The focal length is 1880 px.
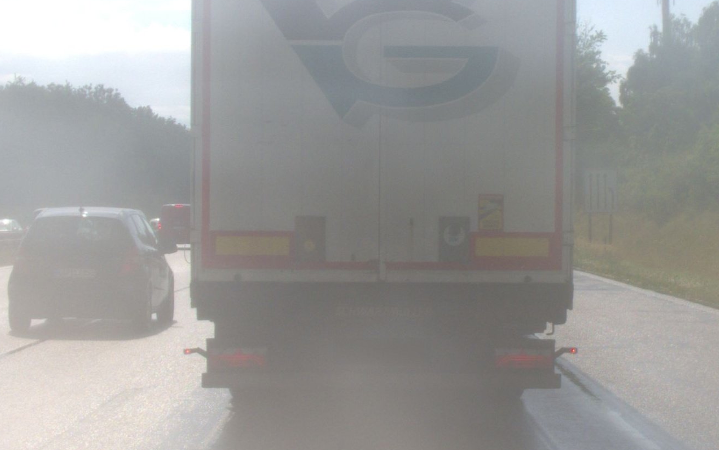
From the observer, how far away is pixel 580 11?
12.2 m

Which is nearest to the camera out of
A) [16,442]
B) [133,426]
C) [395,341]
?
[16,442]

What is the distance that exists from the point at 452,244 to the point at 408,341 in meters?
2.82

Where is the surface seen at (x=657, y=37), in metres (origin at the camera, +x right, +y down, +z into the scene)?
(1.91, -1.19, 12.03)

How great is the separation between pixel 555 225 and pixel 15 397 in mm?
5325

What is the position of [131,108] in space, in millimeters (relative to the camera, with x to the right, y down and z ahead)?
(-1459, -737, 12033)

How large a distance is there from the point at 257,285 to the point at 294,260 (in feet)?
1.09

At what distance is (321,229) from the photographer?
12.4m

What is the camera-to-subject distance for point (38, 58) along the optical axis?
12.1 metres

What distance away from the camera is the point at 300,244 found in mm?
12189

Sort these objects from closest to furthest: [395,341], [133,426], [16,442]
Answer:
[16,442], [133,426], [395,341]

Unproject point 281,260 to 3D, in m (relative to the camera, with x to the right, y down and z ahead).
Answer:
(-0.51, 0.23, 12.19)

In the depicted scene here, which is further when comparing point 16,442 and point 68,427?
point 68,427

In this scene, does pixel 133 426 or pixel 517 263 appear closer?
pixel 517 263

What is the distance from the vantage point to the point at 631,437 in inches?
506

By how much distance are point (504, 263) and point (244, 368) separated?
1.84m

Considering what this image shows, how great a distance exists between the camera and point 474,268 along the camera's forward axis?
12.2 meters

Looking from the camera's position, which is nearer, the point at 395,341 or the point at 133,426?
the point at 133,426

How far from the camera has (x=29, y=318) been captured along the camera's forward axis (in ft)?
75.3

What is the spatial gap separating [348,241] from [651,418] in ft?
9.99

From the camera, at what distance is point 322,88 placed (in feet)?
40.2

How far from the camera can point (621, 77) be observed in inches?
477

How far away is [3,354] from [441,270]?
871 cm
